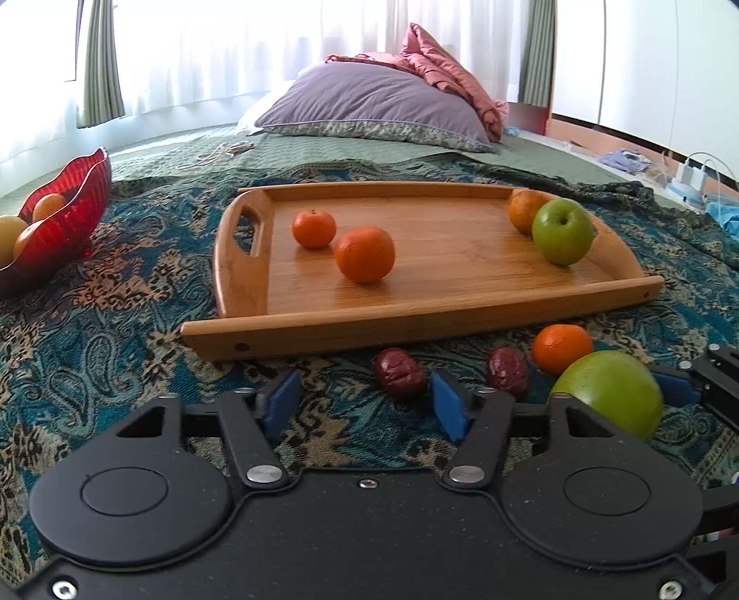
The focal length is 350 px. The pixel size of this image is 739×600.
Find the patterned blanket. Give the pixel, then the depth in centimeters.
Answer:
(115, 323), 19.3 centimeters

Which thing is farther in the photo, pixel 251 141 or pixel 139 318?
pixel 251 141

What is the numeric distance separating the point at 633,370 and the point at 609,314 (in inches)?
5.64

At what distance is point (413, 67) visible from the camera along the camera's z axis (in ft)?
3.21

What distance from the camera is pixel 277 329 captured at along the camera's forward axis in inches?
6.55

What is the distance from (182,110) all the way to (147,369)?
64.96 inches

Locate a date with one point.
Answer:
(399,373)

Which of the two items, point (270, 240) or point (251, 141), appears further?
point (251, 141)

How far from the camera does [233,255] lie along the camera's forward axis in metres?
0.21

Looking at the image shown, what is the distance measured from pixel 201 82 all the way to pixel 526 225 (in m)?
1.60

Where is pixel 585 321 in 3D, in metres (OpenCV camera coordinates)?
(0.163, 0.022, 0.220)

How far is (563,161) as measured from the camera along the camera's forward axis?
0.83 meters

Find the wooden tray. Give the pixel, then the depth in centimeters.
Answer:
(462, 318), 18.7 centimeters

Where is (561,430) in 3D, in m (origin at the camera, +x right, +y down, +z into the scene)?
(0.049, 0.035, 0.072)

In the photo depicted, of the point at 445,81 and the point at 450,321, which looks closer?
the point at 450,321

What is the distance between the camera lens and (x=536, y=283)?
24.7cm

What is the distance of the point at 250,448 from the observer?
68 mm

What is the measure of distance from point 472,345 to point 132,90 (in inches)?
71.25

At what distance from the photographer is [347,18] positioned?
121.1 cm

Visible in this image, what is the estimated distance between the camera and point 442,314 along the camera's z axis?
0.601ft
